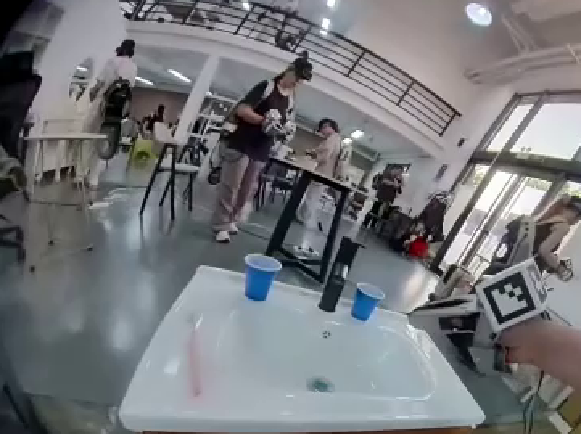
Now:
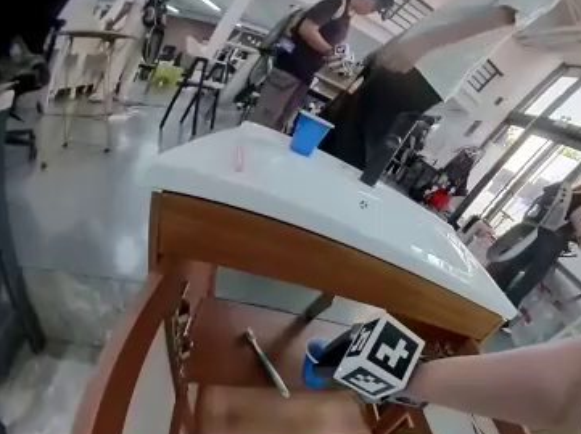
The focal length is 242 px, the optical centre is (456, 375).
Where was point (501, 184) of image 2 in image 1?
[475, 224]
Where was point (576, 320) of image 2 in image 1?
hidden
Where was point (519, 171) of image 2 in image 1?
[490, 209]
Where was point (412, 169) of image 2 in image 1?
[390, 221]
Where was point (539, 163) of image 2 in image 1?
[508, 198]
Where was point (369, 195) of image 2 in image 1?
[330, 322]
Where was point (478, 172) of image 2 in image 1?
[452, 216]
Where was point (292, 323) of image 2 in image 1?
out of view
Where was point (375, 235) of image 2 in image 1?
[328, 417]
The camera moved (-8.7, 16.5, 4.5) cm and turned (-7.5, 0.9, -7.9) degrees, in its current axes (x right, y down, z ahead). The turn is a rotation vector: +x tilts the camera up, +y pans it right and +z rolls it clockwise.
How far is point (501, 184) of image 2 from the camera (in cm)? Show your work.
Same point in image 1: (475, 224)
Lens distortion: too large to triangulate
Depth by eye ~ 339.1 cm
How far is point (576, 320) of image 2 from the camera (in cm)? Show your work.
Same point in image 1: hidden, so can't triangulate
Depth by eye ~ 185.5 cm
